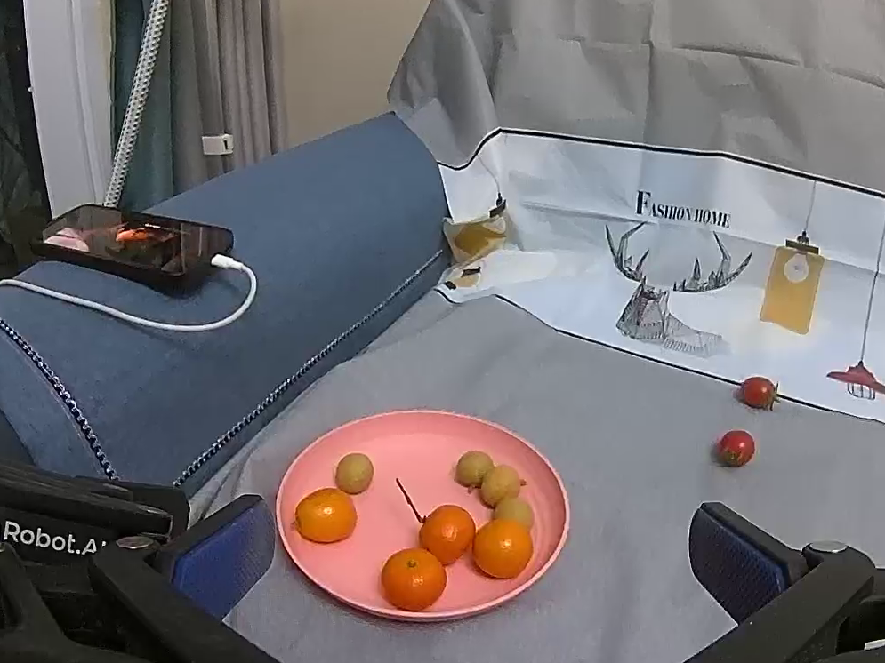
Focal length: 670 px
How far should the jaws open to grab one of the oranges? Use a full sentence.
One of the oranges measures 3.9 centimetres across.
distance from camera to the pink plate? Use a full sentence.
The camera depth at the pink plate is 40.0 centimetres.
